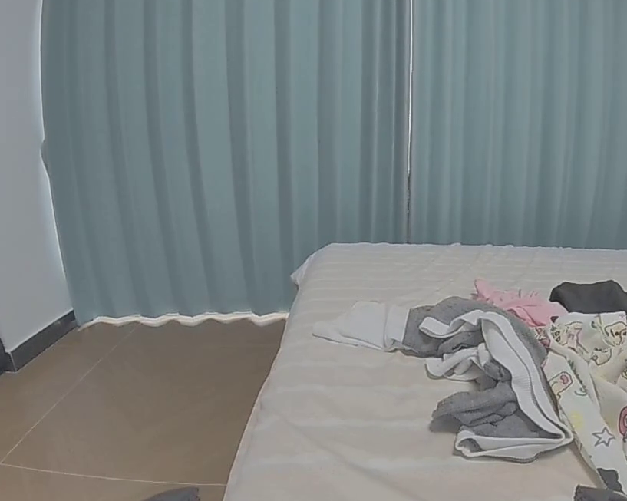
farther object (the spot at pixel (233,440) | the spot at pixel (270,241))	The spot at pixel (270,241).
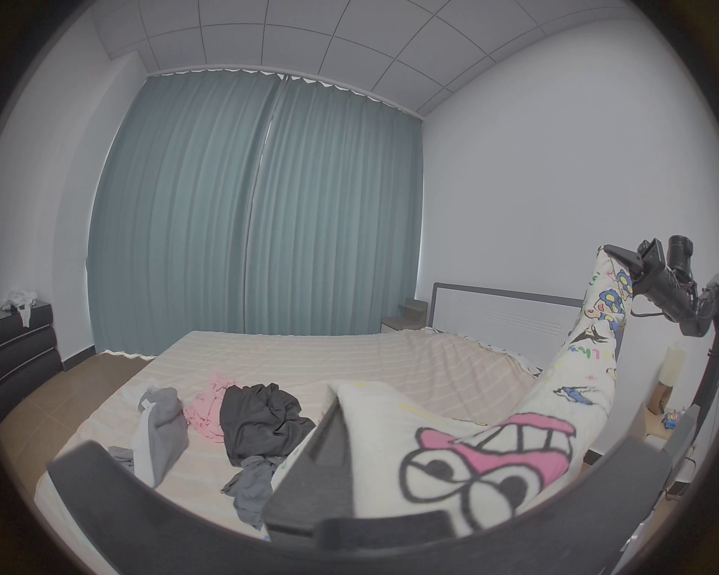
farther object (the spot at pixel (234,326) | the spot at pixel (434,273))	The spot at pixel (434,273).
